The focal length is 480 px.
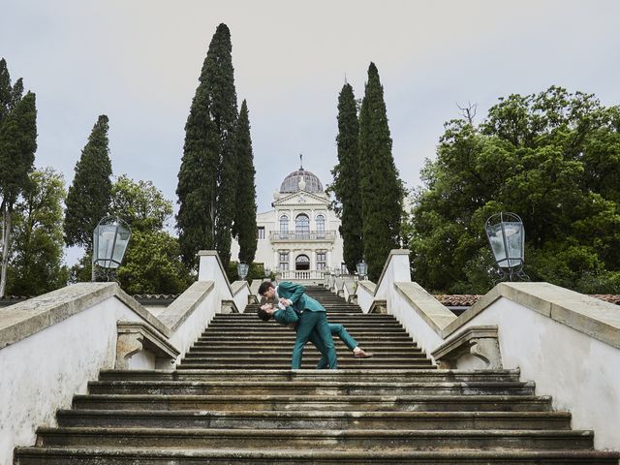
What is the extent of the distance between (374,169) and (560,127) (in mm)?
8420

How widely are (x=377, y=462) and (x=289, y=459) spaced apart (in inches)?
21.8

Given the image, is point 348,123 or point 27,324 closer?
point 27,324

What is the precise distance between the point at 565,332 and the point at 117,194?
29.3 metres

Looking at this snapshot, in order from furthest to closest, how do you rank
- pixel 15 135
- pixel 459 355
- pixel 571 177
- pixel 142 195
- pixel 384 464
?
pixel 142 195 > pixel 15 135 > pixel 571 177 > pixel 459 355 > pixel 384 464

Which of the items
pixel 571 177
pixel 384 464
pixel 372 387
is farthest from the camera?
pixel 571 177

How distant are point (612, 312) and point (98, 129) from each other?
3107 cm

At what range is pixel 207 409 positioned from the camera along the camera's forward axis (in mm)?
3951

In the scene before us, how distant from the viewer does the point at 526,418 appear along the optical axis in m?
3.65

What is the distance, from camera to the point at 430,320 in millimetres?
6922

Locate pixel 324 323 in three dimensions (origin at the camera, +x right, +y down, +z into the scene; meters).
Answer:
(0.16, 1.04, 5.52)

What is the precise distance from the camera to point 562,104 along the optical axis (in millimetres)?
19625

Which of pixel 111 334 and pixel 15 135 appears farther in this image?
pixel 15 135

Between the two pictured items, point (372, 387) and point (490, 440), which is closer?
point (490, 440)

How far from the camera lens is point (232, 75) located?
26.8 m

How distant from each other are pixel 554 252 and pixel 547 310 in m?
15.0

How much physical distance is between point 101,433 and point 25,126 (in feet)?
86.9

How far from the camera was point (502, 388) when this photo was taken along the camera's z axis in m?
4.28

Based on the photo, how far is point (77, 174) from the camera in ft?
91.5

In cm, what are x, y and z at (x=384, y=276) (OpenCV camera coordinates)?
(167, 99, 1088)

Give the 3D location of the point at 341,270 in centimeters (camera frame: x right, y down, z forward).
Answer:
(289, 352, 4434)

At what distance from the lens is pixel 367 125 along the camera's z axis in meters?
25.4

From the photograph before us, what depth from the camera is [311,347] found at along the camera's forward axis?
747 cm
